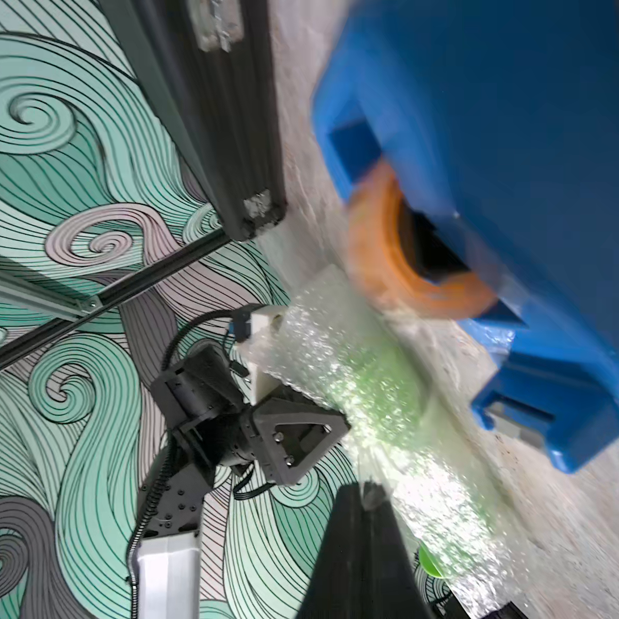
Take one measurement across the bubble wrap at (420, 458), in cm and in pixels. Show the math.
Actual size: about 24.7 cm
Edge pixels: (288, 308), (521, 574)
Apparent size = sqrt((521 - 288)^2 + (574 - 308)^2) = 354 px
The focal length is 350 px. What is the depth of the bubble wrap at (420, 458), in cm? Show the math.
Depth = focal length * actual size / apparent size = 350 * 24.7 / 354 = 24.4 cm
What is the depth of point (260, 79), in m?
0.215
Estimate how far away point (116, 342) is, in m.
0.728
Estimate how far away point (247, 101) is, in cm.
22.3
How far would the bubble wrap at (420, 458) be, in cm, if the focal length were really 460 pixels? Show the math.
Depth = focal length * actual size / apparent size = 460 * 24.7 / 354 = 32.1 cm
